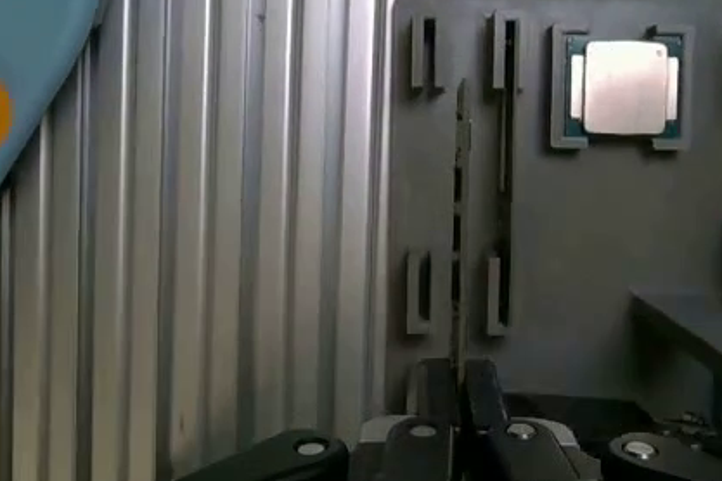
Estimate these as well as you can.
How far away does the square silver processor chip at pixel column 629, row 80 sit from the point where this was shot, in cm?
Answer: 30.7 centimeters
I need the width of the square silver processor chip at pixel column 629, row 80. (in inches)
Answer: 1.6 inches
